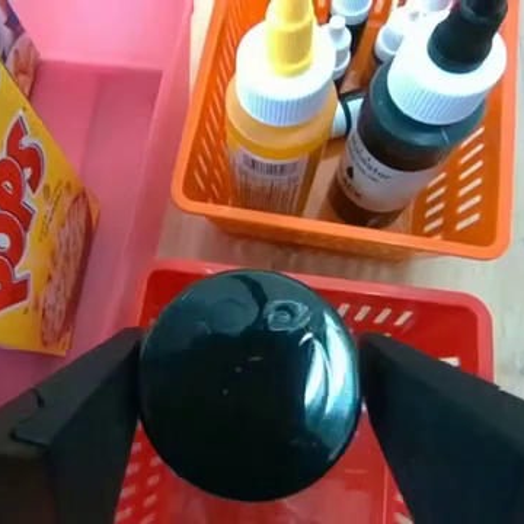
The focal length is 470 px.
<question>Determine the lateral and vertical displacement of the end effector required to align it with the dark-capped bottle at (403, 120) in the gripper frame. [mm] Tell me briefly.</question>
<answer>The offset is 47 mm right and 49 mm up.</answer>
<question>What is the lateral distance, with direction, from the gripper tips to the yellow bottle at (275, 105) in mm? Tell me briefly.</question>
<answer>Something like 8 mm right.</answer>
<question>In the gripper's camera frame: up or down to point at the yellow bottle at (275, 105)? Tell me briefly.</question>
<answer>Go up.</answer>
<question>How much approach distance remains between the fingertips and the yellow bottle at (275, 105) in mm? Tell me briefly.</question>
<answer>About 40 mm along the axis.</answer>
